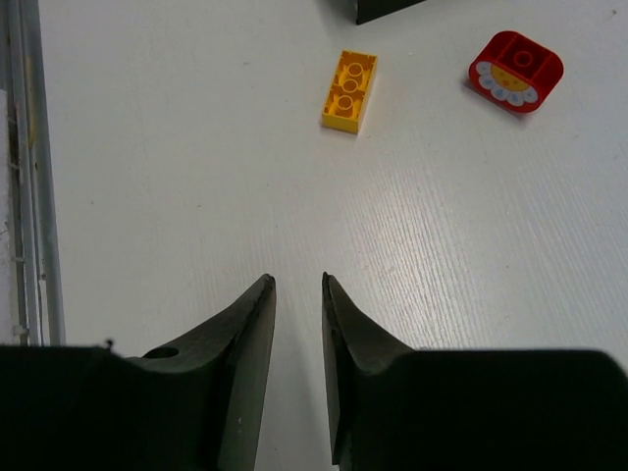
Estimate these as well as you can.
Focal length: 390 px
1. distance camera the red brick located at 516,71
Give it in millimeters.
295 mm
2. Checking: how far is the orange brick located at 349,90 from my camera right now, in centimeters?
33 cm
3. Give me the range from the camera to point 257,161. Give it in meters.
0.34 m
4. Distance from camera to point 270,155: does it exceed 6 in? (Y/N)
Y
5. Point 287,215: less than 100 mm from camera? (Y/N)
N
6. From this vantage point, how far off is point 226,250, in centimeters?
32 cm
